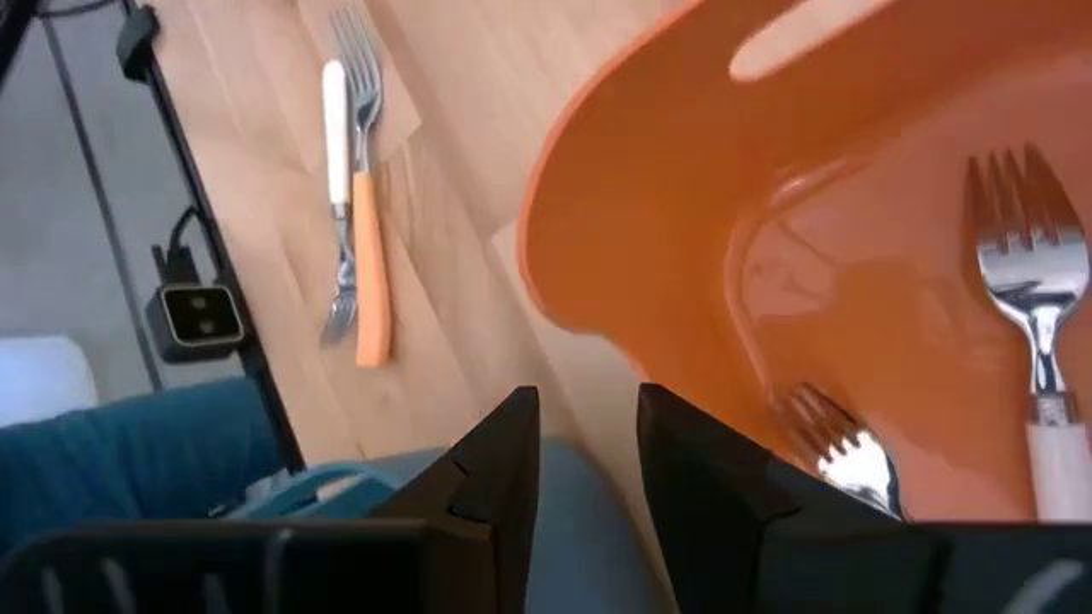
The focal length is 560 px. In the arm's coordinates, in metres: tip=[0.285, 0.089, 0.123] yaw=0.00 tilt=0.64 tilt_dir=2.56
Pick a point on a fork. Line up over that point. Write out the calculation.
Fork: at (1029, 236)
Going straight down, the gripper lands at: (738, 352)
Offset right in the image ≈ 0.086 m
Offset up in the image ≈ 0.041 m
Image right, in the arm's axes = (cos(yaw), sin(yaw)) = (cos(0.00), sin(0.00)) = (1.000, 0.000)
Image up, in the arm's axes = (-sin(yaw), cos(yaw)) = (0.000, 1.000)
Move = offset right × image right + offset up × image up = 0.086 × (1.000, 0.000) + 0.041 × (0.000, 1.000) = (0.086, 0.041) m
New position = tip + move = (0.285, 0.089) + (0.086, 0.041) = (0.371, 0.130) m
Length of the move = √(0.086² + 0.041²) = 0.095 m
Already lined up (within 0.02 m)? 0.095 ≥ 0.02, so no
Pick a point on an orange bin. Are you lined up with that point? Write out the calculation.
Orange bin: at (744, 229)
Going straight down, the gripper lands at: (738, 352)
Offset right in the image ≈ 0.001 m
Offset up in the image ≈ 0.047 m
Image right, in the arm's axes = (cos(yaw), sin(yaw)) = (cos(0.00), sin(0.00)) = (1.000, 0.000)
Image up, in the arm's axes = (-sin(yaw), cos(yaw)) = (0.000, 1.000)
Move = offset right × image right + offset up × image up = 0.001 × (1.000, 0.000) + 0.047 × (0.000, 1.000) = (0.001, 0.047) m
New position = tip + move = (0.285, 0.089) + (0.001, 0.047) = (0.286, 0.136) m
Length of the move = √(0.001² + 0.047²) = 0.047 m
Lined up (within 0.02 m)? 0.047 ≥ 0.02, so no
